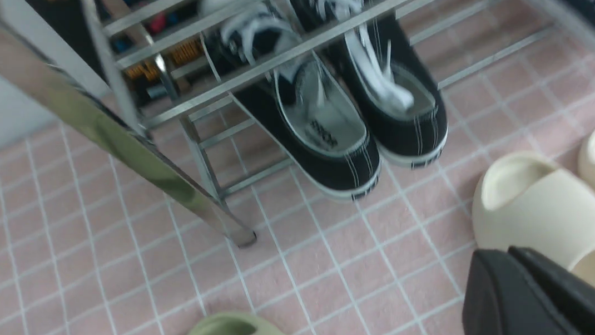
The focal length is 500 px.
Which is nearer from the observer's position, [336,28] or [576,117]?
[336,28]

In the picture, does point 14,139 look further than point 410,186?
Yes

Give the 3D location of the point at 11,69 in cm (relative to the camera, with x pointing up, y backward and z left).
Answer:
(4.5, -23.5, 13.2)

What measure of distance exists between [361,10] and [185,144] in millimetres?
311

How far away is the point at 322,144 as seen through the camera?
42.3 cm

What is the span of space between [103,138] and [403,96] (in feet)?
0.79

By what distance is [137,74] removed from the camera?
0.61 m

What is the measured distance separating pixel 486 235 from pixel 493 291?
412 mm

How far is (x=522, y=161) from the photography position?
50.1 cm

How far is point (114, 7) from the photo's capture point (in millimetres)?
495

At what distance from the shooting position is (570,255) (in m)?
0.40

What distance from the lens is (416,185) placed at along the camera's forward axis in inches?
21.35

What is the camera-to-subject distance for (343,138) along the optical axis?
1.366ft

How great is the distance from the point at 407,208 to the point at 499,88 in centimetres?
17.7

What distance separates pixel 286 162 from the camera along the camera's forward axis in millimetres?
581

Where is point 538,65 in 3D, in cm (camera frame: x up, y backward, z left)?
(11.6, -56.9, -27.4)

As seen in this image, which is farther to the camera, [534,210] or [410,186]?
[410,186]

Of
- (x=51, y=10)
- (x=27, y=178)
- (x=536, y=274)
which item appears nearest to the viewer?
(x=536, y=274)

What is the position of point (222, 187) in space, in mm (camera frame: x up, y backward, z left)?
(-23, -579, 86)

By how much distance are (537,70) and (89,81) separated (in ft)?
1.74

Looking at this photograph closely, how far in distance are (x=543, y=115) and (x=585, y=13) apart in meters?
0.13

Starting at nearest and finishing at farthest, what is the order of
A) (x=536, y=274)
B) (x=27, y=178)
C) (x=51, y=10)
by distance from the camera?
(x=536, y=274) < (x=51, y=10) < (x=27, y=178)

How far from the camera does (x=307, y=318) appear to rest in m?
0.51
